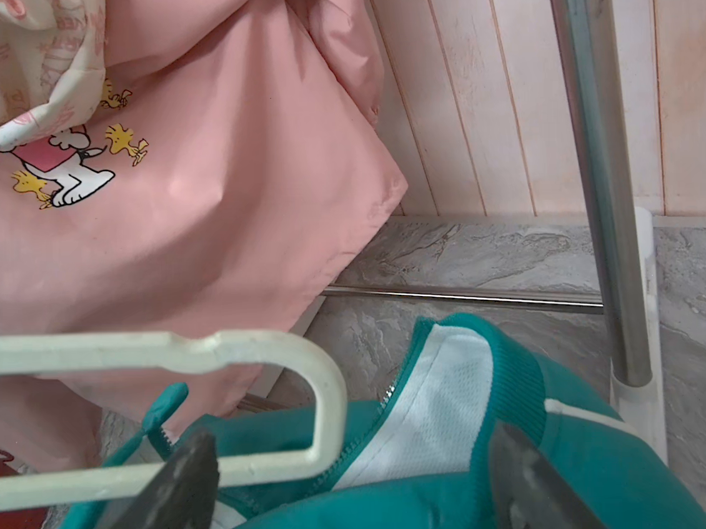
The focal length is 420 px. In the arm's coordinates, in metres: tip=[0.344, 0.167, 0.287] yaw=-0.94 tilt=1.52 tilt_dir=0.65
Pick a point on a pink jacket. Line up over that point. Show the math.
Pink jacket: pixel (226, 179)
Spot straight below the gripper: below the image
Offset right in the image ≈ -0.129 m
Offset up in the image ≈ 0.263 m
Image right, in the arm's axes = (cos(yaw), sin(yaw)) = (cos(-0.94), sin(-0.94)) = (0.590, -0.808)
Image up, in the arm's axes = (-sin(yaw), cos(yaw)) = (0.808, 0.590)
Move = offset right * image right + offset up * image up = -0.129 * (0.590, -0.808) + 0.263 * (0.808, 0.590) = (0.136, 0.259) m
New position = tip + move = (0.344, 0.167) + (0.136, 0.259) = (0.480, 0.426) m
Distance to move = sqrt(0.136^2 + 0.259^2) = 0.293 m
Lined up before moving (within 0.02 m)? 0.293 >= 0.02, so no
